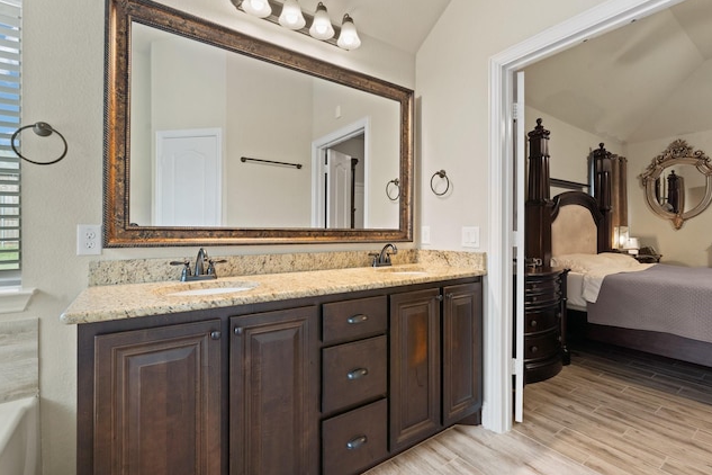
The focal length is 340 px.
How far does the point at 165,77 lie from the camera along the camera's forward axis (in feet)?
5.32

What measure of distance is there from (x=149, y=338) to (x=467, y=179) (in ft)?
6.11

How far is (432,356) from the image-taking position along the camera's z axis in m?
1.80

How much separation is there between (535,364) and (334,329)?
204 cm

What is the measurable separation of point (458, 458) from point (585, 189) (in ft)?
13.4

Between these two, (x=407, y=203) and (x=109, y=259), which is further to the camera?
(x=407, y=203)

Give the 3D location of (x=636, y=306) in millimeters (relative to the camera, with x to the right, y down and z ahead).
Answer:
(2348, 580, 2827)

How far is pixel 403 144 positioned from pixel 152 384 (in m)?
2.04

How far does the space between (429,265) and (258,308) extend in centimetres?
140

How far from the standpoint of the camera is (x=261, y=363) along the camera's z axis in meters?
1.28

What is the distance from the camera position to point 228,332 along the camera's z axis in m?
1.22

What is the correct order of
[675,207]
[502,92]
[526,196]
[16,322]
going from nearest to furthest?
1. [16,322]
2. [502,92]
3. [526,196]
4. [675,207]

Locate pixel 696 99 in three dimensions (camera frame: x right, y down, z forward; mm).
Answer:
(4577, -1851, 4534)

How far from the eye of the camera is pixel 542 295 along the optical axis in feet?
8.77

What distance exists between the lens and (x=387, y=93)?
238 cm

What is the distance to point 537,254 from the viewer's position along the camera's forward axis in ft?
10.5

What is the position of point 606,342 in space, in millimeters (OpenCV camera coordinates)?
(2353, 987, 3163)

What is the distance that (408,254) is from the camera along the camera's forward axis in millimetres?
2469

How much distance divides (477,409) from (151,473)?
1.71 metres

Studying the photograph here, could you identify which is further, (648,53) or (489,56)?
(648,53)

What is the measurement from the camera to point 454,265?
2.20 meters

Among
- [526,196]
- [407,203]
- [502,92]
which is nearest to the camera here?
[502,92]

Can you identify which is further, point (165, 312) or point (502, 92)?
point (502, 92)
